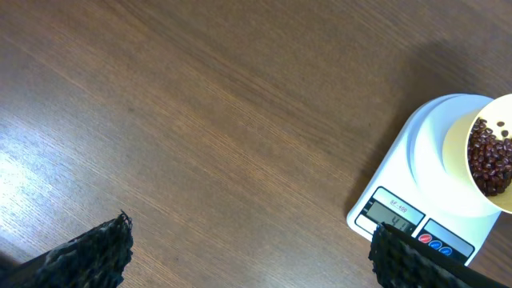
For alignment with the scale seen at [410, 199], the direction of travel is right.
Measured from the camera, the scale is 31 cm away.
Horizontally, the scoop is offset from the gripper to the right.
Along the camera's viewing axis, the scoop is 27 cm out.
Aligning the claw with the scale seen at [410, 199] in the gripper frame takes 18 cm to the right and 12 cm down.
